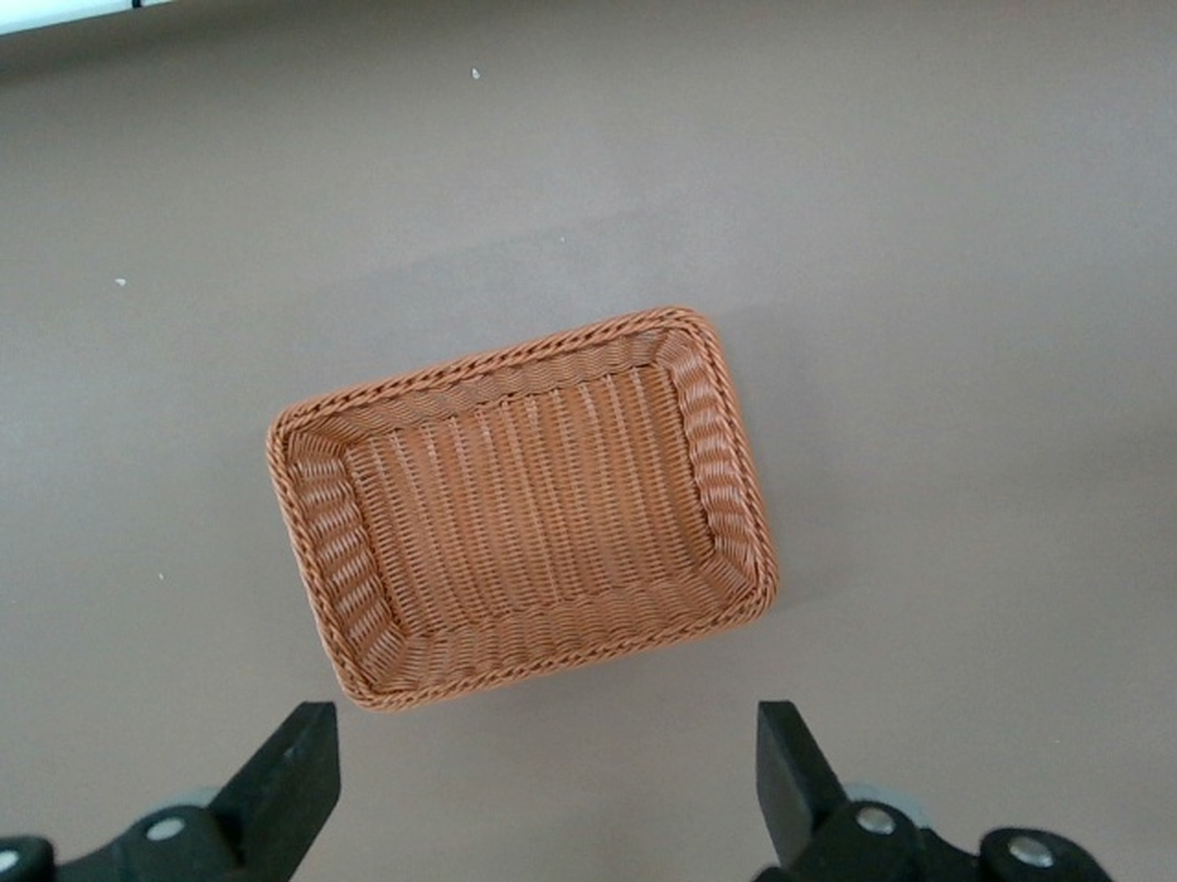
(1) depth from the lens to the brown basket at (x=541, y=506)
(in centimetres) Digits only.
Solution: 58
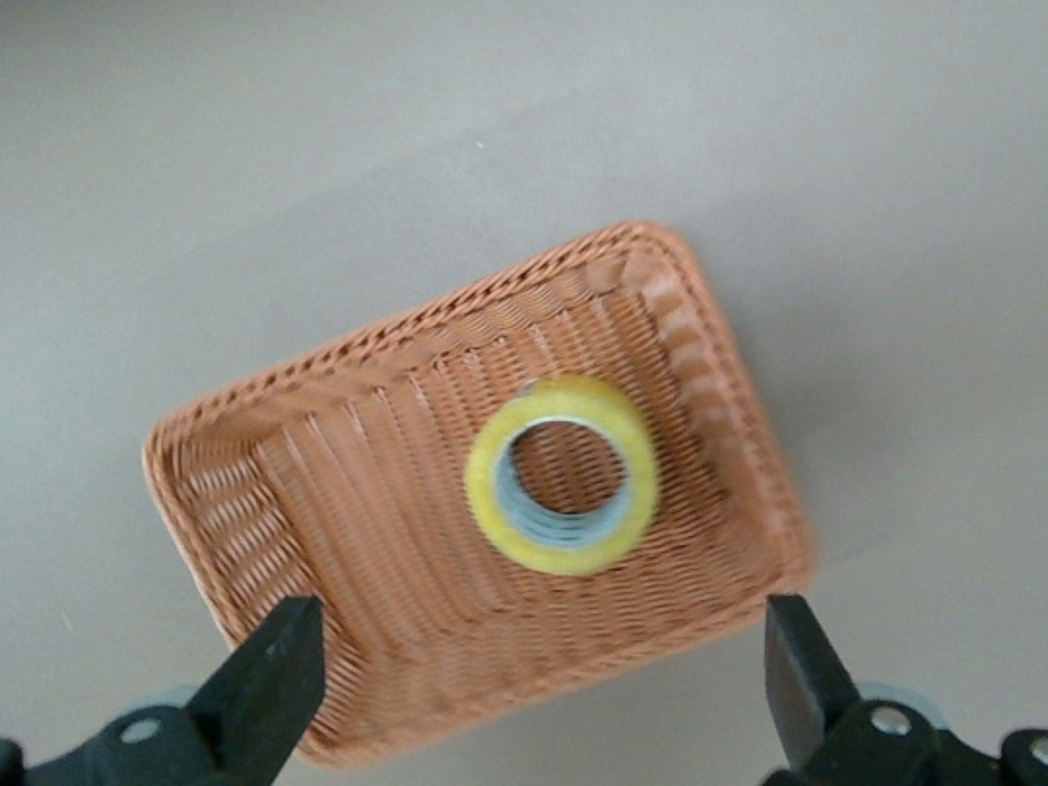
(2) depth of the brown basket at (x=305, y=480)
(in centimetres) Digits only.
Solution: 49
